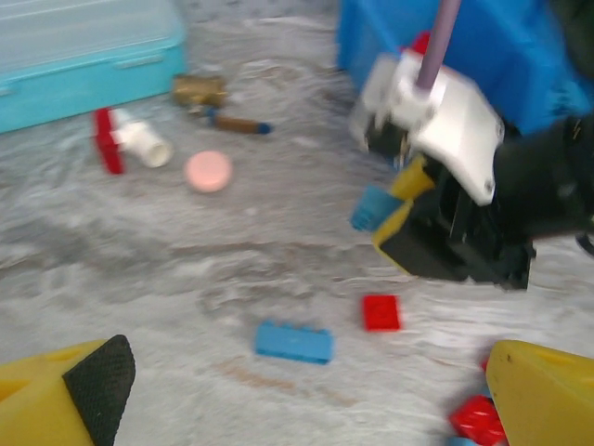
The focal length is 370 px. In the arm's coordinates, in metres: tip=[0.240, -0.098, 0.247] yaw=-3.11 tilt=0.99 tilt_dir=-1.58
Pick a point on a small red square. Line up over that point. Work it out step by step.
Small red square: at (380, 307)
Going straight down, the gripper lands at: (290, 416)
Offset right in the image: about 0.080 m
Offset up in the image: about 0.089 m
Image right, in the arm's axes = (cos(yaw), sin(yaw)) = (cos(-3.11), sin(-3.11)) = (-1.000, -0.032)
Image up, in the arm's axes = (-sin(yaw), cos(yaw)) = (0.032, -1.000)
Move = offset right * image right + offset up * image up = 0.080 * (-1.000, -0.032) + 0.089 * (0.032, -1.000) = (-0.077, -0.092) m
New position = tip + move = (0.240, -0.098) + (-0.077, -0.092) = (0.163, -0.190) m
Length of the move = sqrt((-0.077)^2 + (-0.092)^2) = 0.120 m
Already lined up (within 0.02 m)? 0.120 >= 0.02, so no
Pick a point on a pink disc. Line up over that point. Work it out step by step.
Pink disc: at (209, 169)
Going straight down, the gripper lands at: (290, 416)
Offset right in the image: about -0.090 m
Offset up in the image: about 0.230 m
Image right, in the arm's axes = (cos(yaw), sin(yaw)) = (cos(-3.11), sin(-3.11)) = (-1.000, -0.032)
Image up, in the arm's axes = (-sin(yaw), cos(yaw)) = (0.032, -1.000)
Move = offset right * image right + offset up * image up = -0.090 * (-1.000, -0.032) + 0.230 * (0.032, -1.000) = (0.097, -0.227) m
New position = tip + move = (0.240, -0.098) + (0.097, -0.227) = (0.337, -0.325) m
Length of the move = sqrt(0.097^2 + (-0.227)^2) = 0.247 m
Already lined up (within 0.02 m)? 0.247 >= 0.02, so no
